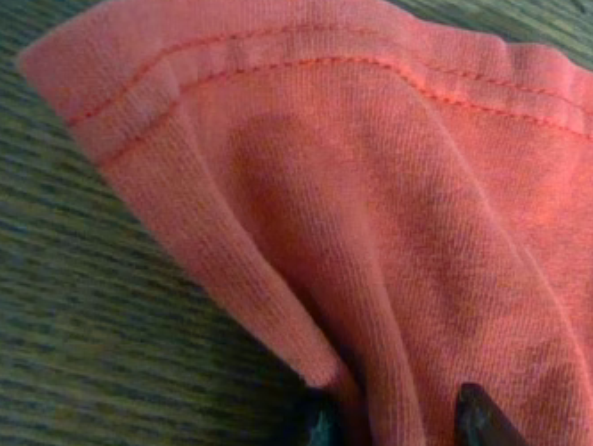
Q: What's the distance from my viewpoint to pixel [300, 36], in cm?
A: 9.7
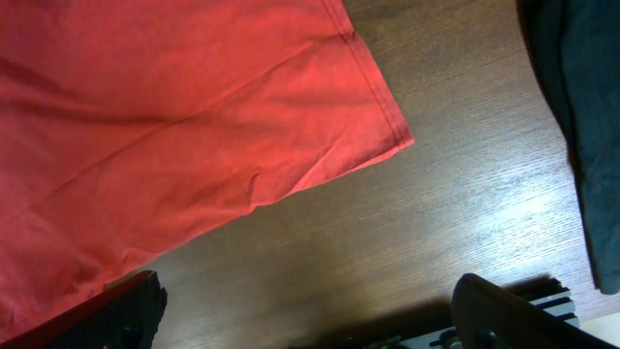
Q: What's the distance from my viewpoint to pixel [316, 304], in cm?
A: 36.2
